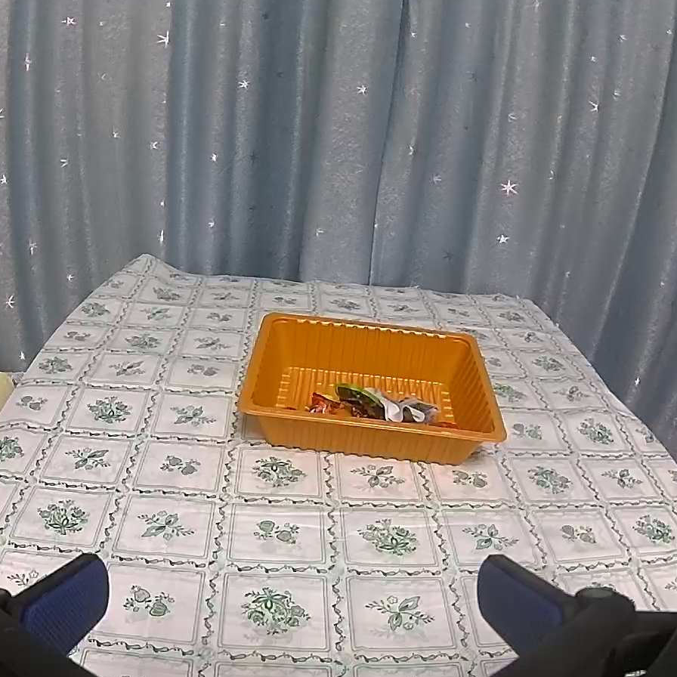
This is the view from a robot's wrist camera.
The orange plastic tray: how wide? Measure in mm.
275

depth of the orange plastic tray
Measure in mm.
713

